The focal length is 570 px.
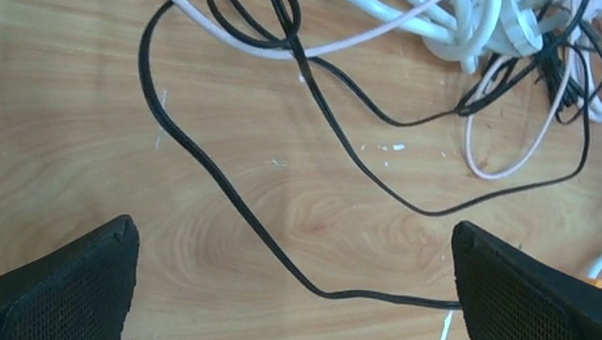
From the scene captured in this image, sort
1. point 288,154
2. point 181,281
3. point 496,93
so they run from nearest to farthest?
1. point 181,281
2. point 288,154
3. point 496,93

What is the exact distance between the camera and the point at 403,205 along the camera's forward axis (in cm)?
28.9

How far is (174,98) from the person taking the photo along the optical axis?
0.677 feet

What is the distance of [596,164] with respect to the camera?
1.477ft

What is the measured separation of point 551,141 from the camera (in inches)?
15.75

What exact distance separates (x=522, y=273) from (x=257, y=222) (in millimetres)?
134

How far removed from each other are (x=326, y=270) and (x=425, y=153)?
0.093m

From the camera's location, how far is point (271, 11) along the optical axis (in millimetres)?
238

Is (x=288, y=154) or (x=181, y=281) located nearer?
(x=181, y=281)

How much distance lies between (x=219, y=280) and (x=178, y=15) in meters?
0.101

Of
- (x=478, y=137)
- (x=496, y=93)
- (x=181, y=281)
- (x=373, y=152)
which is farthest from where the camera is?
(x=478, y=137)

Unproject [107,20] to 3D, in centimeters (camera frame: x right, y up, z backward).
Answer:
(-6.6, 5.1, -19.1)

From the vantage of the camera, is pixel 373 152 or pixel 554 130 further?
pixel 554 130

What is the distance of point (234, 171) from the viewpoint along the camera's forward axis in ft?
0.730

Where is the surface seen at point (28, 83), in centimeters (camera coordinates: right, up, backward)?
(-8.5, 2.7, -17.3)

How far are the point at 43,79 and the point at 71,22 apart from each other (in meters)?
0.021

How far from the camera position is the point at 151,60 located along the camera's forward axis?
0.200 metres

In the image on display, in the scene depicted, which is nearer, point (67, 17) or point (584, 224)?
point (67, 17)

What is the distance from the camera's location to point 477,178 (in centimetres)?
33.5

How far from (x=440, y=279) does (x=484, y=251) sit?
18.9 cm

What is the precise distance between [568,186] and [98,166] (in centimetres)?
34.9

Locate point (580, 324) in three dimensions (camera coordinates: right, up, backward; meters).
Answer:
(0.041, -0.023, -0.084)

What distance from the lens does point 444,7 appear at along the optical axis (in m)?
0.284
